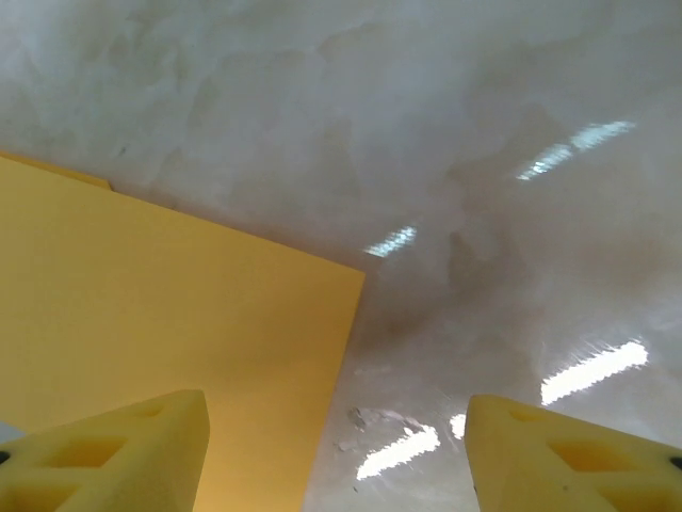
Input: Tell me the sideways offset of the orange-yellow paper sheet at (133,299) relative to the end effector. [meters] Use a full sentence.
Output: The left-right offset of the orange-yellow paper sheet at (133,299) with respect to the end effector is 0.064 m left.
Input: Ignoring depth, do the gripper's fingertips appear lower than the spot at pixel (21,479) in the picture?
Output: No.
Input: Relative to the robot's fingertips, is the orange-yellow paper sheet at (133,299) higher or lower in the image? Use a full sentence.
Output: The orange-yellow paper sheet at (133,299) is higher in the image.
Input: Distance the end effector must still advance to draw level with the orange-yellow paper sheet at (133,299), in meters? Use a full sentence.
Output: In the pointing direction, the distance still to close between the jaws and the orange-yellow paper sheet at (133,299) is 0.043 m.
